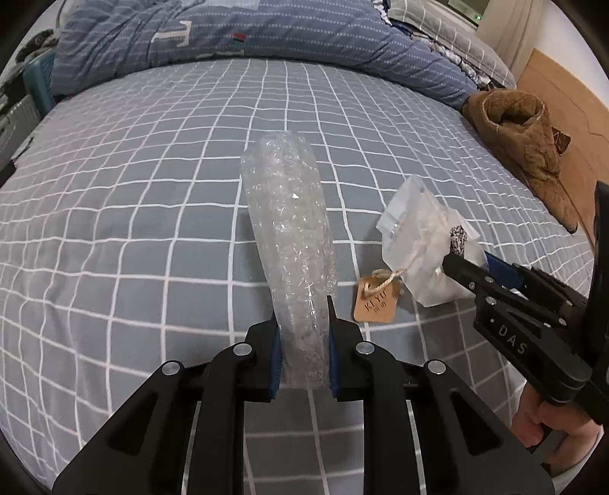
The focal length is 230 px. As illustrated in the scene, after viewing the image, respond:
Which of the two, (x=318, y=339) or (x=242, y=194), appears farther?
(x=242, y=194)

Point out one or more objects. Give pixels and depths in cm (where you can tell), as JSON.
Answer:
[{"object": "brown fleece garment", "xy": [525, 133]}, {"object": "grey checked bed sheet", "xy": [113, 228], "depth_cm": 16.3}, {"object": "rumpled blue striped duvet", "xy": [266, 34]}, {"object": "bag", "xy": [418, 236], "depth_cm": 15.0}, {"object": "brown paper tag", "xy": [376, 300], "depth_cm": 16.6}]

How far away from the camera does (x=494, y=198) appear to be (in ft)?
0.995

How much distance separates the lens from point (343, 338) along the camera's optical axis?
8.3cm

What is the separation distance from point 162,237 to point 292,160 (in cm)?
12.8

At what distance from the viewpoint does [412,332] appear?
0.540 feet

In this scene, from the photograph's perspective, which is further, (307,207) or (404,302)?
(404,302)

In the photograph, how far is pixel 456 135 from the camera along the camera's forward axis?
429 millimetres

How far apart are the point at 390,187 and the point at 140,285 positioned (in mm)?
267

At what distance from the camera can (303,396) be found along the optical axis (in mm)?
132

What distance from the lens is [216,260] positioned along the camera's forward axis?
6.64 inches

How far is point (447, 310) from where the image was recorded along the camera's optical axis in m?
0.178

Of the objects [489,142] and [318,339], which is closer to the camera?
[318,339]

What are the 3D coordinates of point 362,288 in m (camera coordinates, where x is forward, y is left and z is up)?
(0.170, -0.045, -0.028)

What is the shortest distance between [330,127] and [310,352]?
313mm

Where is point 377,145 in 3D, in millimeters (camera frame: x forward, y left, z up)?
(302, -107, 151)

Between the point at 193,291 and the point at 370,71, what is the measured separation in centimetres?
74.0

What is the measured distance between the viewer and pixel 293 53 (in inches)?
18.77
